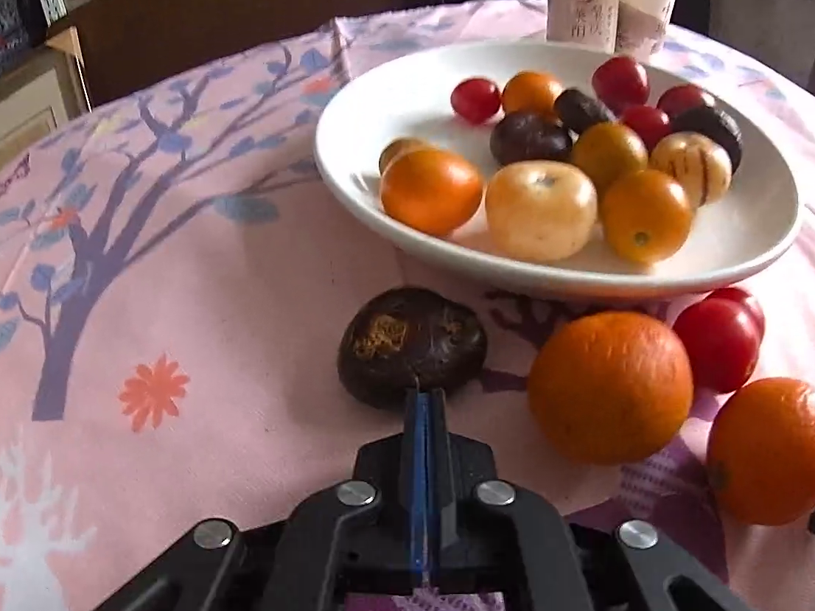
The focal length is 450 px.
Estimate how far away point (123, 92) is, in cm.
80.7
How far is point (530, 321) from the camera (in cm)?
16.3
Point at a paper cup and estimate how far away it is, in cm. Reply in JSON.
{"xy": [646, 10], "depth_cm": 31.3}
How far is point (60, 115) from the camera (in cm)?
71.7
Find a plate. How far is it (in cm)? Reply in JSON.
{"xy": [508, 270], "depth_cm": 13.3}
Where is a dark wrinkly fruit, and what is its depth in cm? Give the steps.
Location: (412, 343)
Edge pixels: (337, 370), (480, 320)
Span in pixels = sqrt((480 - 337)^2 + (370 - 320)^2) = 151 px
Physical span: about 4.8 cm
Distance from the camera = focal length * physical span / span in pixels = 450 * 4.8 / 151 = 14.3 cm
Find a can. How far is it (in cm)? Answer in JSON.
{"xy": [583, 7], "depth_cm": 30.8}
